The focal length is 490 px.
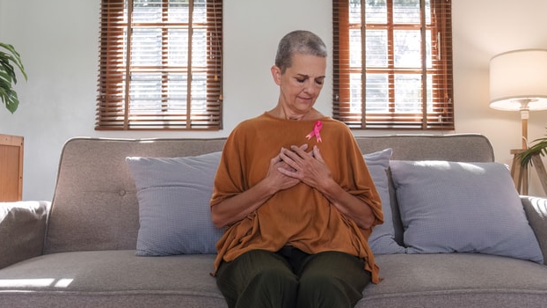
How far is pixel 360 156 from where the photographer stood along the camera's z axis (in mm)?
1559

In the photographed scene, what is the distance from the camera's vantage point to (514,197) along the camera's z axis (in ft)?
6.05

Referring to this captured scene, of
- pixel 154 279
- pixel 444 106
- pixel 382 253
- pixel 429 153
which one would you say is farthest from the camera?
pixel 444 106

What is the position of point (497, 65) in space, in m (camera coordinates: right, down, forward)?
(1.51, -0.60, 3.25)

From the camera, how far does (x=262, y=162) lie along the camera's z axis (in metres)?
1.51

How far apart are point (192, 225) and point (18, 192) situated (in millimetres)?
1715

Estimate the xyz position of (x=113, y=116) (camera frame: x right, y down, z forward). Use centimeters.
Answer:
(-119, -28, 366)

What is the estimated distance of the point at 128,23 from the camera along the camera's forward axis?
3.68 metres

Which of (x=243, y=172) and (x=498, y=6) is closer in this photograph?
(x=243, y=172)

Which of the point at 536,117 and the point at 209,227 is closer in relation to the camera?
the point at 209,227

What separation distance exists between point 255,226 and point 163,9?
275 cm

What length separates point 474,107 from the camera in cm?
362

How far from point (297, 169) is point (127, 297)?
618mm

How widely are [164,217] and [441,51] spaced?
267cm

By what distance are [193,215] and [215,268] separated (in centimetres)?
40

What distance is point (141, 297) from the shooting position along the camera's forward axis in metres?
1.41

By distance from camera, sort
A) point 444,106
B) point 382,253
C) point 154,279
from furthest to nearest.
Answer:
point 444,106, point 382,253, point 154,279

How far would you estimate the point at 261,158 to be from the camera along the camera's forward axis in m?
1.52

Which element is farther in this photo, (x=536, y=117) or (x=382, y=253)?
(x=536, y=117)

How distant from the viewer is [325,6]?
3.68m

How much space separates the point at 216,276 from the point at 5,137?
2.00 m

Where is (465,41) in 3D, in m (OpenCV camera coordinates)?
(1.45, -0.85, 3.66)

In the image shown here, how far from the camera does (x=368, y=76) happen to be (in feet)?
12.0
